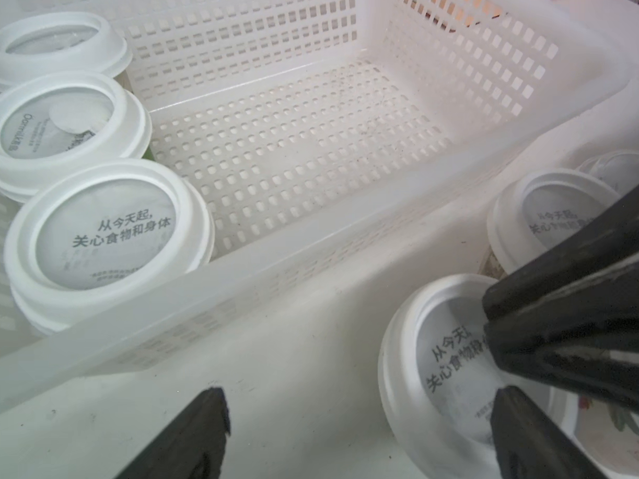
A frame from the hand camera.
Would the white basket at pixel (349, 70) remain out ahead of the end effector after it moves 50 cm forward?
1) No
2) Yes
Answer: 1
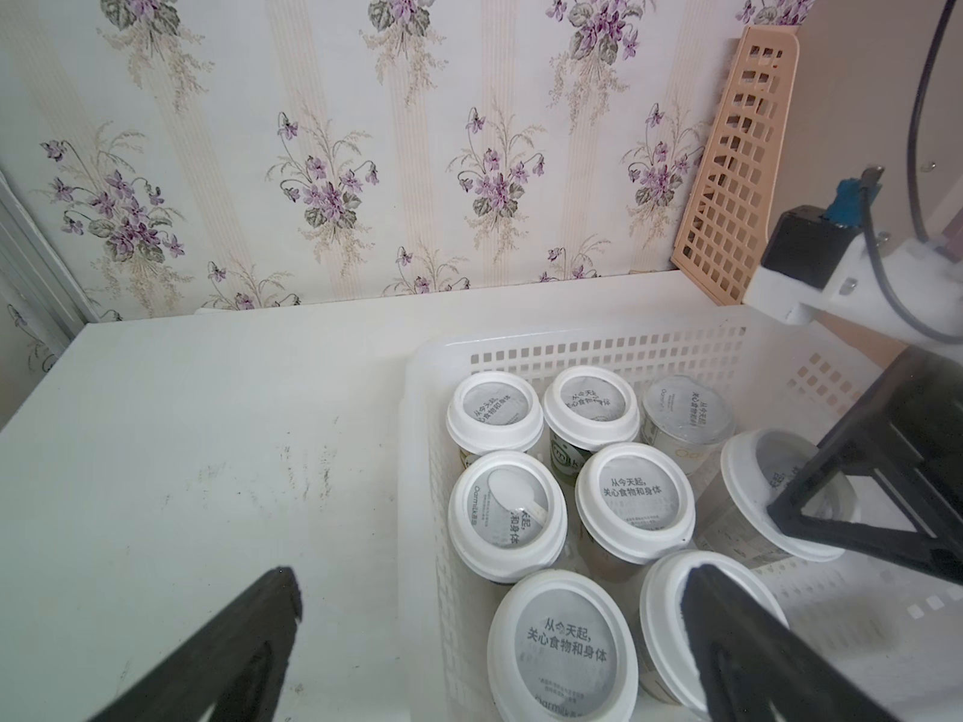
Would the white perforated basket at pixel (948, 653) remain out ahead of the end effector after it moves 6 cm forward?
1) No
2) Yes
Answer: 2
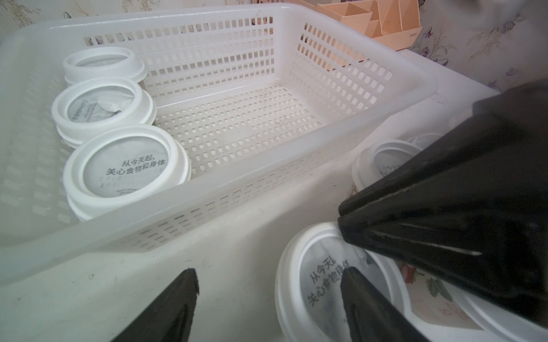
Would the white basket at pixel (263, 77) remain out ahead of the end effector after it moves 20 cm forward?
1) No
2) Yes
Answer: 2
